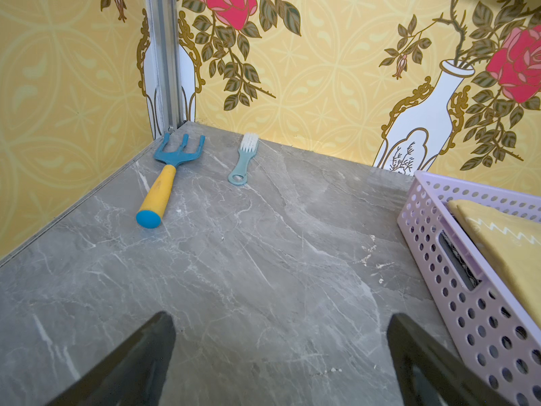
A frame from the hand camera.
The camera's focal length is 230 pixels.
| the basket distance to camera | 0.196 m |
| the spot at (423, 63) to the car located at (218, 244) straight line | no car in this image |
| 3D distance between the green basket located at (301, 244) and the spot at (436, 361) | green basket not visible |
